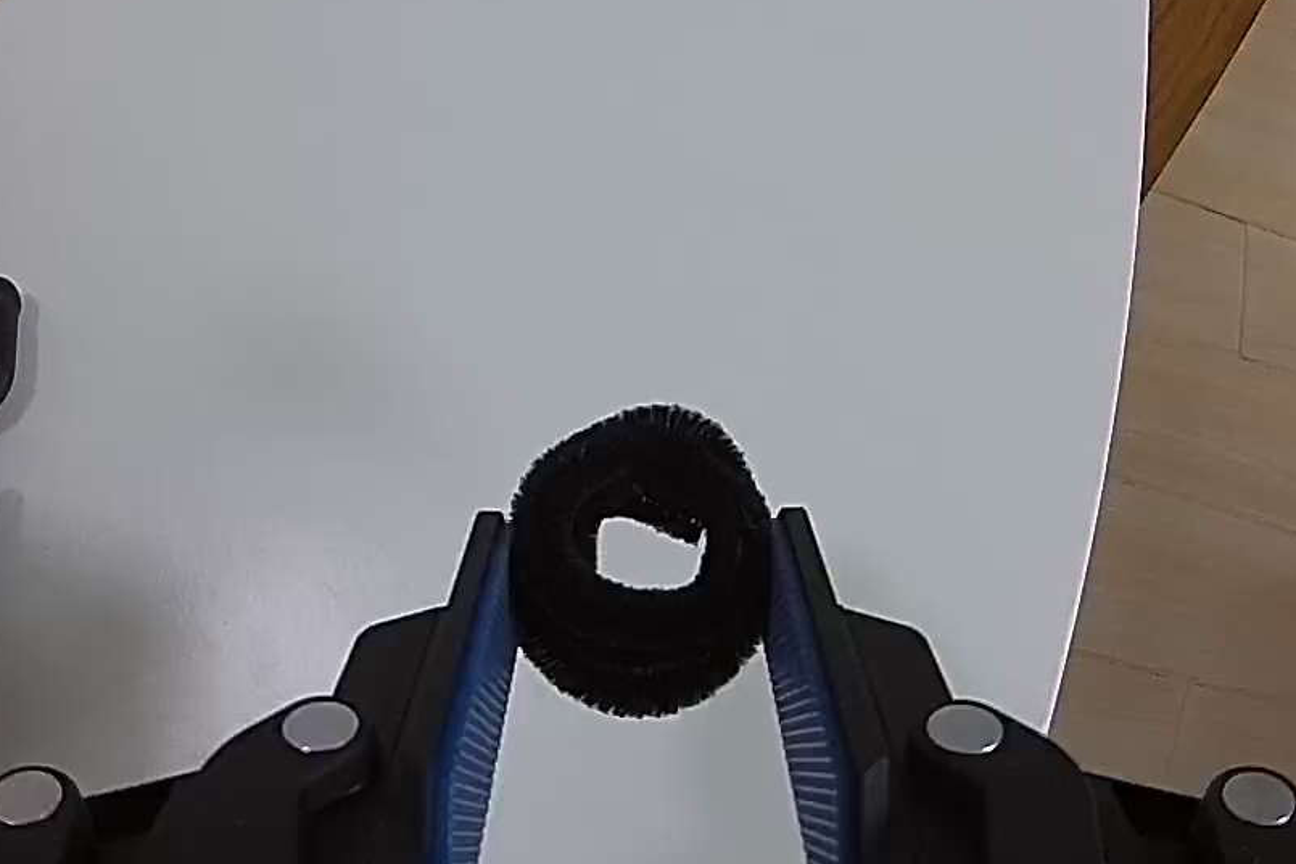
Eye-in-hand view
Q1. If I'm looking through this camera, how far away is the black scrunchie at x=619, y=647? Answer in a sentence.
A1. The z-distance from the camera to the black scrunchie at x=619, y=647 is 10.9 centimeters.

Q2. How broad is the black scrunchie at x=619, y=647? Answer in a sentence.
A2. The real-world width of the black scrunchie at x=619, y=647 is close to 3.0 centimeters.

